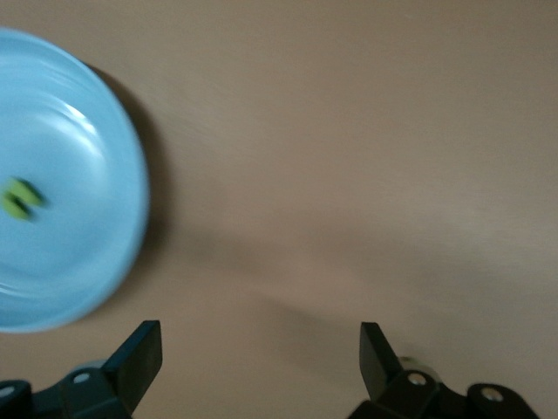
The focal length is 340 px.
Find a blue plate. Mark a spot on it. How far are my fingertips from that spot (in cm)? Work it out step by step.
Where the fingertips would meet: pixel (260, 341), depth ~ 16.4 cm
Blue plate: pixel (78, 202), depth ~ 23.8 cm
Ahead = object depth - fingertip depth = 23.8 - 16.4 = 7.4 cm
Right of the fingertips ~ -13.4 cm
Down from the fingertips ~ -7.0 cm
Distance = sqrt(ahead**2 + right**2 + down**2) = sqrt(7.4**2 + (-13.4)**2 + (-7.0)**2) = 16.8 cm
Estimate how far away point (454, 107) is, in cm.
22.7
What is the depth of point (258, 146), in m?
0.235
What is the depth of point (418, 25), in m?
0.223
